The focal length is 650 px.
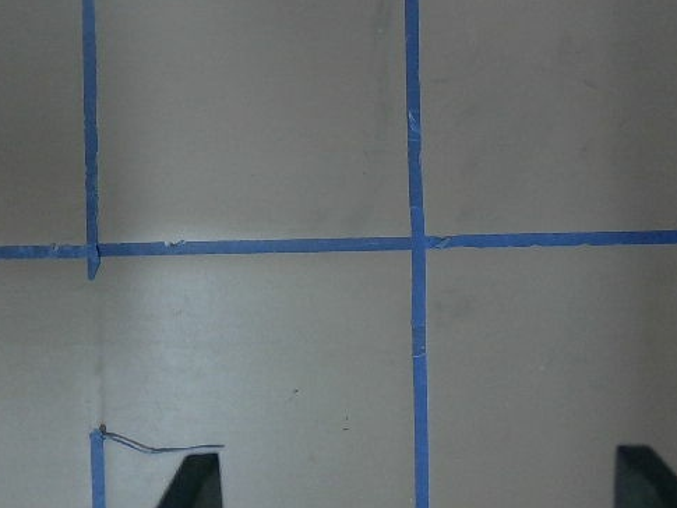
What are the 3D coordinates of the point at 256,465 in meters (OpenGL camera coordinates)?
(-0.062, -0.160, -0.502)

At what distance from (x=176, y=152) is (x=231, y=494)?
263 millimetres

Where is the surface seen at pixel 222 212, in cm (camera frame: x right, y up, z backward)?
(-8.7, 3.1, -49.2)

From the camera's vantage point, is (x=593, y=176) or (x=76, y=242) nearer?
(x=593, y=176)

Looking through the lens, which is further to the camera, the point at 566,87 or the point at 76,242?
the point at 76,242

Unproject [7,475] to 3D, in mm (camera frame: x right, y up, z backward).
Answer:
(-255, -171, -517)

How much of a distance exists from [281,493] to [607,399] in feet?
0.837

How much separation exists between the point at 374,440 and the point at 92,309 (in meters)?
0.236

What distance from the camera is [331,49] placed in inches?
18.86

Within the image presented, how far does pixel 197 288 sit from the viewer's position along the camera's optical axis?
49.7cm

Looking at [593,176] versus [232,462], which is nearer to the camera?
[593,176]

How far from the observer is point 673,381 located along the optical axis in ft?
1.556

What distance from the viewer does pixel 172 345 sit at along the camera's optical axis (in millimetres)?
501

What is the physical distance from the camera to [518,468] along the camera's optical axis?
0.487m

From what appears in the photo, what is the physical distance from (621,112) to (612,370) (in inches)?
7.52

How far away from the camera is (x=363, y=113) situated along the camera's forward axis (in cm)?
48.0

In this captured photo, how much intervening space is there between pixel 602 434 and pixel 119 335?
0.371m

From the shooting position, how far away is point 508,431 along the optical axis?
0.486 m

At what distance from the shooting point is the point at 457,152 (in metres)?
0.477

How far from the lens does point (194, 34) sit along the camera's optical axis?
0.486 m

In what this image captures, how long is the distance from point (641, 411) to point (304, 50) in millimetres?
367
